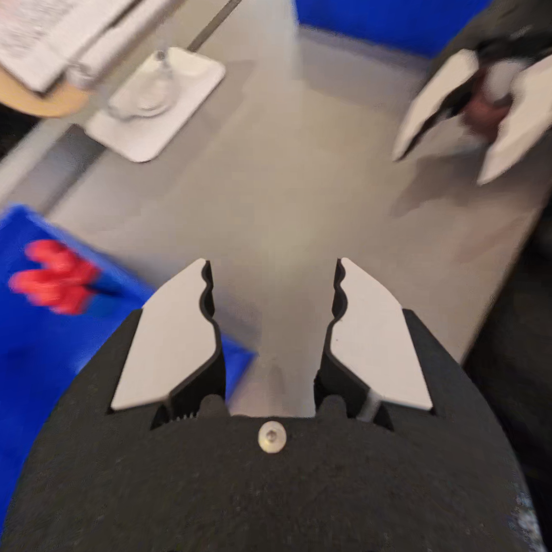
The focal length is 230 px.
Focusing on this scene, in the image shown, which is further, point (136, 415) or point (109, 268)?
point (109, 268)

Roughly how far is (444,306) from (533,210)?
0.152m

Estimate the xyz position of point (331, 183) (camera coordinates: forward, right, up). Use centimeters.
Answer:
(30.9, 7.4, 12.4)

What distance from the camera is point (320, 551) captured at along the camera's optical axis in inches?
1.42

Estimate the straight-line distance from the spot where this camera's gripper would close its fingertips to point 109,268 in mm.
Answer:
163

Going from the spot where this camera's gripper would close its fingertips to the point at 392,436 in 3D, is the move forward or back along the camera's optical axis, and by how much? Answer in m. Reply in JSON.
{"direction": "back", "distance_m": 0.094}

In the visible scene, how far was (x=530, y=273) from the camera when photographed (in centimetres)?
24.6

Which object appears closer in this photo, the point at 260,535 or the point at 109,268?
the point at 260,535

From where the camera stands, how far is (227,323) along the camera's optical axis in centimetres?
28.2

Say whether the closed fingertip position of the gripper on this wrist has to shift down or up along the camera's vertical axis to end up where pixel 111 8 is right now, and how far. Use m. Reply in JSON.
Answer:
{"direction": "up", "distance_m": 0.271}

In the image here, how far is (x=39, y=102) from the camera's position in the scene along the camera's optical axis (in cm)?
23.5

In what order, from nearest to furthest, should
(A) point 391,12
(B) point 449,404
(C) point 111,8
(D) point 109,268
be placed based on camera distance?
(B) point 449,404 < (D) point 109,268 < (C) point 111,8 < (A) point 391,12

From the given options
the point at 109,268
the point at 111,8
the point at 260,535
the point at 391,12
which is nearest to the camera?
the point at 260,535

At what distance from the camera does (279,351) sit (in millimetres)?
264

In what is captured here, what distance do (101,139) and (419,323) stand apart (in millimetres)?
528

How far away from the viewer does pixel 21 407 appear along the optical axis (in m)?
0.263

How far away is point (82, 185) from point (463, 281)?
0.558 m

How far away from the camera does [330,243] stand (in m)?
0.288

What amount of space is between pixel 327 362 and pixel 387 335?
0.075 ft

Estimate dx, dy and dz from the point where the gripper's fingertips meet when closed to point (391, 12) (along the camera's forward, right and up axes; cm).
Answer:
(17.2, 15.9, 34.9)

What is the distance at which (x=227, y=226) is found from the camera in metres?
0.317

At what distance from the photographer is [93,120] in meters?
0.409

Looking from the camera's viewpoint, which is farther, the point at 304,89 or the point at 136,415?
the point at 304,89

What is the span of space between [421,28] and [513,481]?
0.484m

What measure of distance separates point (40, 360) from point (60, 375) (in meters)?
0.040

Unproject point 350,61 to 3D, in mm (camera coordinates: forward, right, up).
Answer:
(361, 116, 334)

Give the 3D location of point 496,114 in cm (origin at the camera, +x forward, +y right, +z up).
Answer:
(22.1, 21.1, 15.4)
